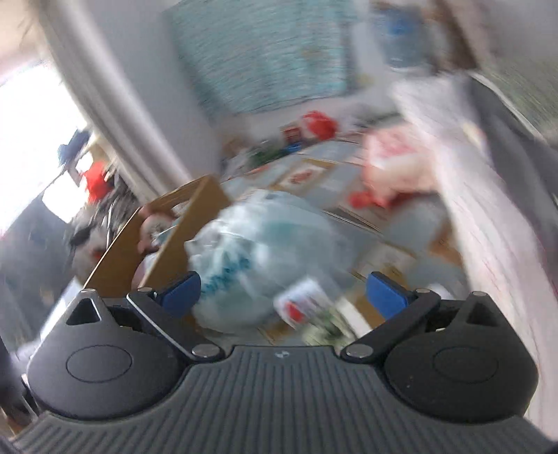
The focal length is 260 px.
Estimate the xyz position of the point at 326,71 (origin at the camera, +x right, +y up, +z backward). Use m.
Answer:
(0.321, 1.019, -1.611)

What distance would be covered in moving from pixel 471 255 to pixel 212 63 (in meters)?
2.087

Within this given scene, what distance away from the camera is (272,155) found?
211.0 centimetres

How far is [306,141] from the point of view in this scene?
2.007 m

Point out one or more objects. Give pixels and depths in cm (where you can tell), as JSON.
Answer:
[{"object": "box", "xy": [163, 240]}, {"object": "bag", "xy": [265, 259], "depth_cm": 35.4}]

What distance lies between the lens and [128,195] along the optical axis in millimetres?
2097

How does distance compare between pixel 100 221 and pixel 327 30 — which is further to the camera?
pixel 100 221

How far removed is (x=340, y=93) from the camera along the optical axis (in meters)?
1.690

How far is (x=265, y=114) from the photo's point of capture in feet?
6.381

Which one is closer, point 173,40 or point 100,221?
point 173,40

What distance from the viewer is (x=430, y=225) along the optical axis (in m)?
0.364

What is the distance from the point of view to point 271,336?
0.359 m

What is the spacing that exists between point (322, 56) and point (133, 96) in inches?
53.08

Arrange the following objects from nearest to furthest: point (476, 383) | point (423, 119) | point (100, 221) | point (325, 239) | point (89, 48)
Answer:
point (476, 383)
point (325, 239)
point (423, 119)
point (89, 48)
point (100, 221)

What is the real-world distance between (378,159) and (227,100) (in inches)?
70.06

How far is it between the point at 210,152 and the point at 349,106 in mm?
1174

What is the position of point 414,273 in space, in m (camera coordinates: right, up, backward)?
(0.183, -0.078, -0.320)

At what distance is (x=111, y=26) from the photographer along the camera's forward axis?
1217 millimetres
